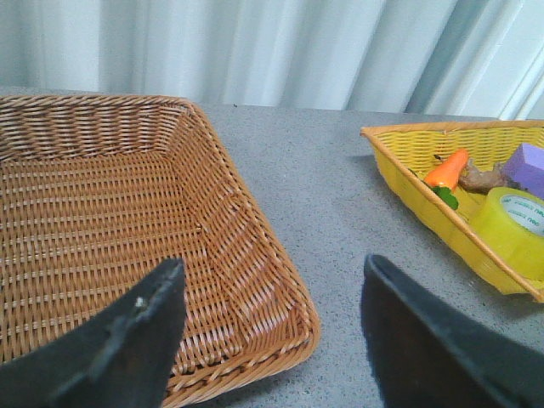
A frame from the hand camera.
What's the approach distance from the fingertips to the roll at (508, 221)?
32.6 cm
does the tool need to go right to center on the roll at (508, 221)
Yes
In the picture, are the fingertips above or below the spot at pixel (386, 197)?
Below
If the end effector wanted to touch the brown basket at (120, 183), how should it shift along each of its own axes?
14.8 cm left / 7.2 cm down / 30.0 cm forward
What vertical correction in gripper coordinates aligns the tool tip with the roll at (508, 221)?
12.8 cm down
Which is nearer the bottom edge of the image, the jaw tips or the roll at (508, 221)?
The jaw tips
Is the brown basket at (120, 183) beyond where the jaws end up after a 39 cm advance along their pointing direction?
No
